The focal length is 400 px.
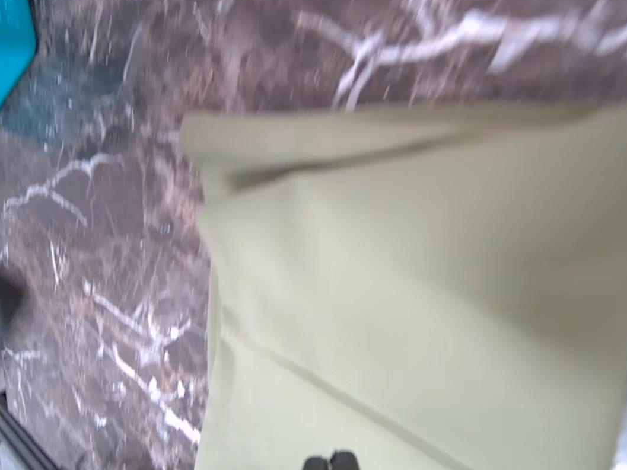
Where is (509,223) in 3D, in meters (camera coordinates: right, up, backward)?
(0.066, 0.003, -0.131)

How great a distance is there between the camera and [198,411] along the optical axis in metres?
0.279

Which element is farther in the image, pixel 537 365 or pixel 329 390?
pixel 329 390

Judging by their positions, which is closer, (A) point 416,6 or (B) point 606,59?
(B) point 606,59

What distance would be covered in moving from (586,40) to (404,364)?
0.120 meters

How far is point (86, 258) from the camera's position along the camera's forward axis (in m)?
0.369

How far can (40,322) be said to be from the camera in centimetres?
46.3

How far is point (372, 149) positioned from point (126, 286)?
249mm

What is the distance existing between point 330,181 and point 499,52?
3.03 inches

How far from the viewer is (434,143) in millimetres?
147

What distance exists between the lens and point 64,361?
43.1 centimetres

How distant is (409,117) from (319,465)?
121mm

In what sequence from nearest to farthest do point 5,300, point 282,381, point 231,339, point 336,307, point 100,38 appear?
point 5,300 < point 336,307 < point 282,381 < point 231,339 < point 100,38

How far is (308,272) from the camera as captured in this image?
0.182 m

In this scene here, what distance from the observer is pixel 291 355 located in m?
0.194

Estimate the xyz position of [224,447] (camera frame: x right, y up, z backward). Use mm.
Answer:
(-54, -123, -244)

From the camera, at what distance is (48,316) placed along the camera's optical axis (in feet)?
1.458

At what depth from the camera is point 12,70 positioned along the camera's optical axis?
0.394 m

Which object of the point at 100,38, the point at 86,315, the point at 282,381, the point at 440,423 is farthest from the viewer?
the point at 86,315

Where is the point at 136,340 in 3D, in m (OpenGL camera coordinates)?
(-0.141, -0.080, -0.325)

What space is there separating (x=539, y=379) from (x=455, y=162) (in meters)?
0.076

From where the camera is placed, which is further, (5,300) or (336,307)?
(336,307)

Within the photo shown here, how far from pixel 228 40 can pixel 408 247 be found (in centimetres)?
15.2
